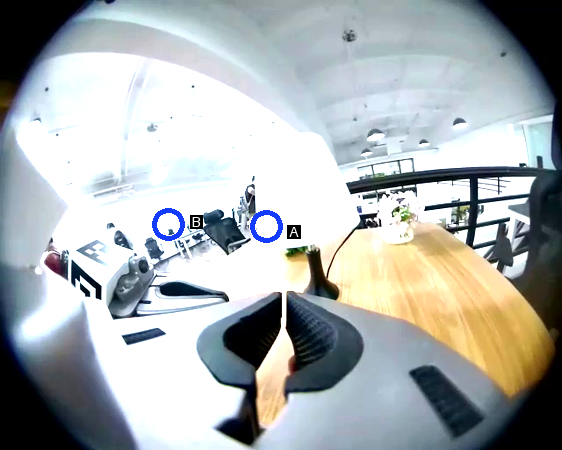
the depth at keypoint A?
0.2 m
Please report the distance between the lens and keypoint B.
4.9 m
